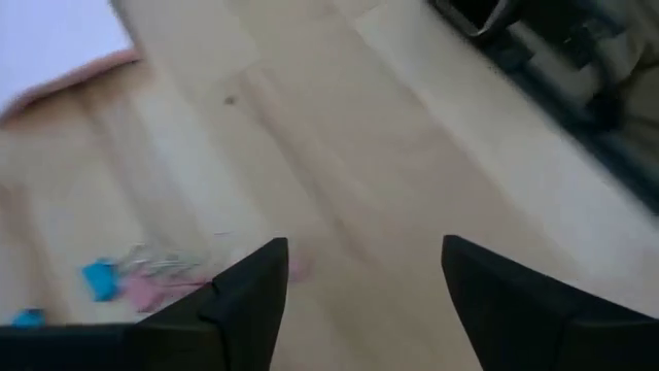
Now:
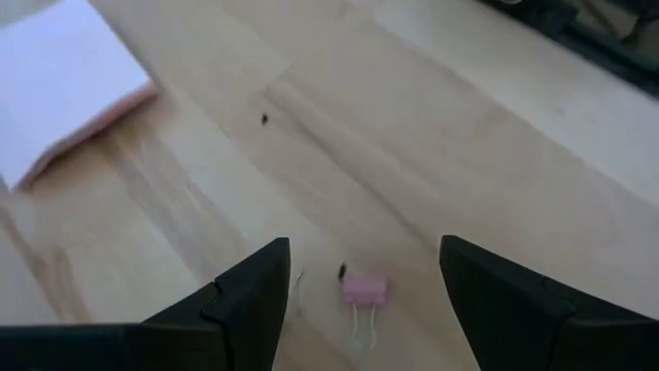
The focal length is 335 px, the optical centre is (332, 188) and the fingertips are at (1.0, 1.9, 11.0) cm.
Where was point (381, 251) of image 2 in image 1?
[307, 236]
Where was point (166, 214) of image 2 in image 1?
[126, 173]
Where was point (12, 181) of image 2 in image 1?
out of view
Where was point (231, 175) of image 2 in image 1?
[190, 147]
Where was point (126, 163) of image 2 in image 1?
[98, 117]
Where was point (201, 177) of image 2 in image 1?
[163, 144]
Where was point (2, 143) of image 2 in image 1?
out of view
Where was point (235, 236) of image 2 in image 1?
[184, 206]
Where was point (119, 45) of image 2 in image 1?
[108, 8]
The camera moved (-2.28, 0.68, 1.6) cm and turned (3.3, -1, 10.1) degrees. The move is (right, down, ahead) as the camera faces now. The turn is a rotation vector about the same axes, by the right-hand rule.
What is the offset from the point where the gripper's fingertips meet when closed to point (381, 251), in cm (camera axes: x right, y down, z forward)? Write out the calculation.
Same point in image 1: (307, 236)
Lens distortion: small
With the camera's turn undone = (307, 236) rotated by (-3.3, 1, -10.1) degrees = (323, 259)
Parallax in x = 323 - 381 = -58 px
Pixels from centre = 323 - 332 = -9 px
Depth = (focal length * move right - pixels from centre * move ahead) / parallax = (335 * (-2.28) - (-9) * 1.6) / (-58) = (-763.8 - (-14.4)) / (-58) = -749.4 / (-58) = 12.9 cm
Right of the camera = (x - centre x) * depth / focal length = (381 - 332) * 12.9 / 335 = 1.9 cm
Down from the camera = (y - centre y) * depth / focal length = (251 - 188) * 12.9 / 335 = 2.4 cm
Offset = (right, down, depth) - fingertips = (1.9, 2.4, 12.9) - (1.0, 1.9, 11.0) = (0.9, 0.5, 1.9) cm
Is that point where the fingertips would close? no
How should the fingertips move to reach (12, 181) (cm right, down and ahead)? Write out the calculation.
Same point in image 1: out of view, so can't triangulate
Estimated depth: about 14.5 cm
Right of the camera = (x - centre x) * depth / focal length = (12 - 332) * 14.5 / 335 = -13.9 cm
Down from the camera = (y - centre y) * depth / focal length = (181 - 188) * 14.5 / 335 = -0.3 cm
Offset = (right, down, depth) - fingertips = (-13.9, -0.3, 14.5) - (1.0, 1.9, 11.0) = (-14.9, -2.2, 3.5) cm
Is that point where the fingertips would close? no
